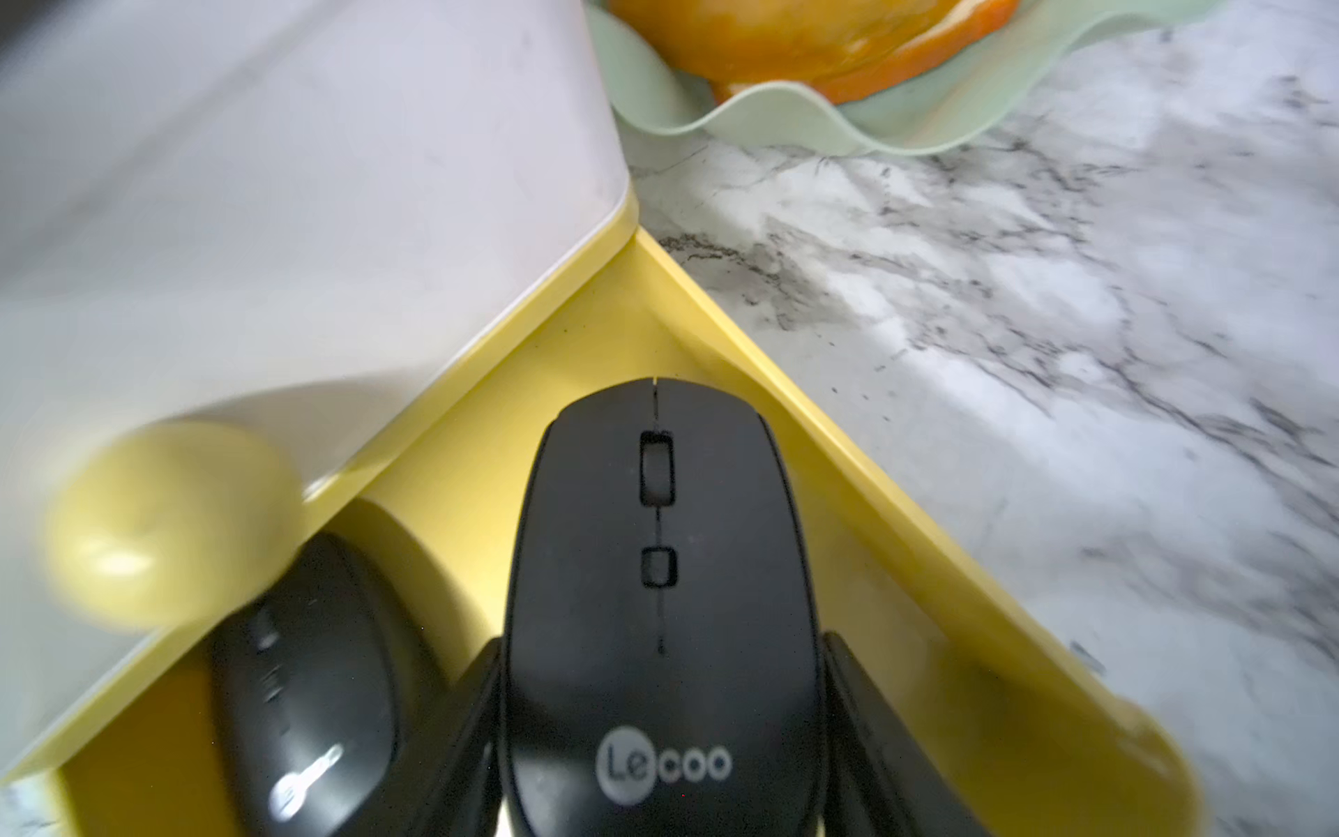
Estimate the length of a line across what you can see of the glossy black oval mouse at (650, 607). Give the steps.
Physical size: about 5.3 cm
Edge pixels: (507, 608), (812, 606)
Apparent size = sqrt((812 - 507)^2 + (608 - 606)^2) = 305 px
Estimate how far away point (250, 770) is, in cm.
12.5
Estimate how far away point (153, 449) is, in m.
0.06
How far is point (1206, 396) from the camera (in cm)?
14.6
